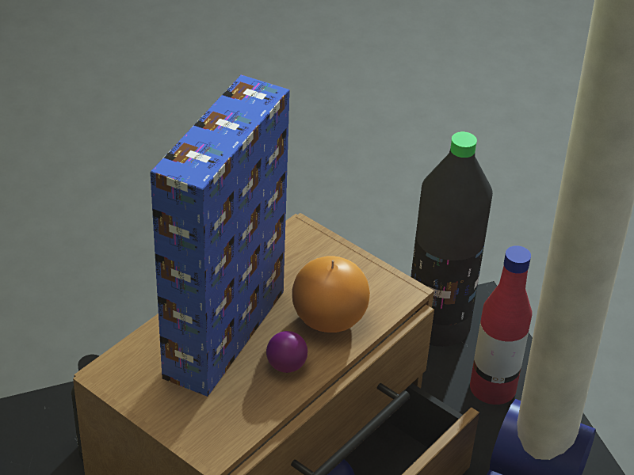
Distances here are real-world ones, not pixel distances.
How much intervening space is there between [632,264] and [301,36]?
3.982 ft

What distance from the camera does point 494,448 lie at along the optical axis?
144.8 cm

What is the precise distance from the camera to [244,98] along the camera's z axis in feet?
4.150

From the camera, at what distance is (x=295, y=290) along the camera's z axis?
4.559ft

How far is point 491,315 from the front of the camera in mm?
1578

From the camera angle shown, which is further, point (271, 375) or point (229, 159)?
point (271, 375)

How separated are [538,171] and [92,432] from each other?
6.931ft

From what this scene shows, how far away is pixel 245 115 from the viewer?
4.081ft

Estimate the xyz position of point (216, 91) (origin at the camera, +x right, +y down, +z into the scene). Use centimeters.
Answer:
(-26.9, -39.2, 351.5)

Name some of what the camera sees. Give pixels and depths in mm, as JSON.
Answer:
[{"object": "box", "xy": [220, 231], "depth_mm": 1231}, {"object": "bottle", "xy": [503, 332], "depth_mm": 1580}]

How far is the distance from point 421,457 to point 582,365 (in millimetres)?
236

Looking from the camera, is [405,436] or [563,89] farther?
[563,89]

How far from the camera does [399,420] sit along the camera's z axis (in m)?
1.605

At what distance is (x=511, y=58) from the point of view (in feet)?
12.113

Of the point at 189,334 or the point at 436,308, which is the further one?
the point at 436,308

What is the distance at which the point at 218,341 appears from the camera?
4.327ft

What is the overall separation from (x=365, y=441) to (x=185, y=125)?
192.1cm

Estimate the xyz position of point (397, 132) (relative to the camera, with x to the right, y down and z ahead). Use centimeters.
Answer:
(20.9, -27.3, 340.9)
